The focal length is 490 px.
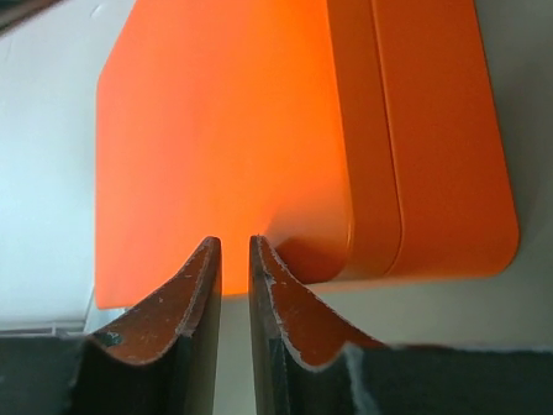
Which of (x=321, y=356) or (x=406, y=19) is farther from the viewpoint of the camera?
(x=406, y=19)

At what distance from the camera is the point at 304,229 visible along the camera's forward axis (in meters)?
0.135

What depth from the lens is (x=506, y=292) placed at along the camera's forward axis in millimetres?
154

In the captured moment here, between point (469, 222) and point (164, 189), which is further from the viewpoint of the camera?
point (164, 189)

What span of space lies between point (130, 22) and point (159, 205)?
0.481 ft

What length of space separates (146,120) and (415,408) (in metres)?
0.263

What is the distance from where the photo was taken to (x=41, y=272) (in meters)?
0.648

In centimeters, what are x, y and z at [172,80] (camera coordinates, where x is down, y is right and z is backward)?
(-6.3, -5.2, -23.6)

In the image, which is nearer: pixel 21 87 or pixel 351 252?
pixel 351 252

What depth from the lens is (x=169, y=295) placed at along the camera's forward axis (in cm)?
9.5

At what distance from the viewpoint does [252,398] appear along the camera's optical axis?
11.35 inches

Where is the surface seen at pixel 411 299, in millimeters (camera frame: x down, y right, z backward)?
(34, 50, -186)

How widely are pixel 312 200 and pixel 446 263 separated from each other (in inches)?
1.66

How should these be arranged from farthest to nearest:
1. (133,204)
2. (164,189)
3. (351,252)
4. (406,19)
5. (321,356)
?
1. (133,204)
2. (164,189)
3. (406,19)
4. (351,252)
5. (321,356)

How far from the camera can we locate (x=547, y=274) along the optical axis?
0.467ft

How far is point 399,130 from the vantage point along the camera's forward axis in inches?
5.23

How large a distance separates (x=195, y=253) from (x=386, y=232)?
0.049 meters

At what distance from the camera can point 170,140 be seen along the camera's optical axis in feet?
0.763

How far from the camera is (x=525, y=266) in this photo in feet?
0.487

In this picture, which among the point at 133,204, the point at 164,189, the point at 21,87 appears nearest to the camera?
the point at 164,189

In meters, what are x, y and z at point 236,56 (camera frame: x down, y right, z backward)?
(-0.055, -0.015, -0.174)

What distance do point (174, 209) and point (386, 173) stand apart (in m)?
0.123

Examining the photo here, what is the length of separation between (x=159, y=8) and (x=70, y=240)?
1.470 ft
